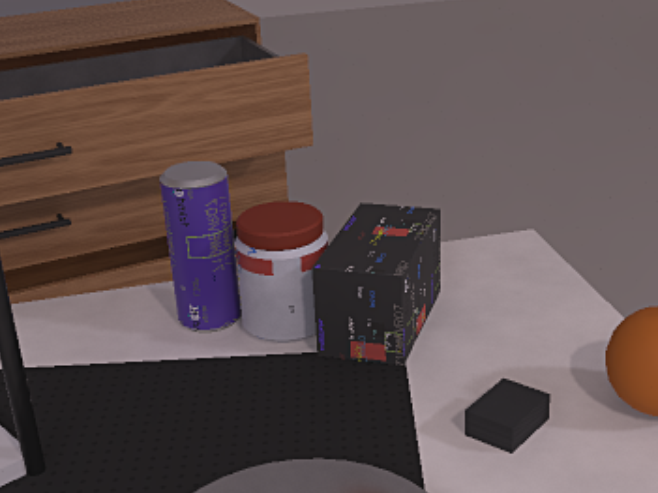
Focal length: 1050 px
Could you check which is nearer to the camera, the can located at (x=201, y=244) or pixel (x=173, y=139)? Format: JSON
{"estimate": "can located at (x=201, y=244)"}
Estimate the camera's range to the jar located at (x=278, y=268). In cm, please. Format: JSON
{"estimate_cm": 81.5}
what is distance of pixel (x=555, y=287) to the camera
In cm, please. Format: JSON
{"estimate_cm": 91.2}
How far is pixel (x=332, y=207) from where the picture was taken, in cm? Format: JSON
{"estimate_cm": 294.3}
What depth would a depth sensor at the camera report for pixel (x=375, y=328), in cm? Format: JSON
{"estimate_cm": 79.9}
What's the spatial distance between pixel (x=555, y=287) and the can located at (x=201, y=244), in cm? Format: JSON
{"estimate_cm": 31.1}
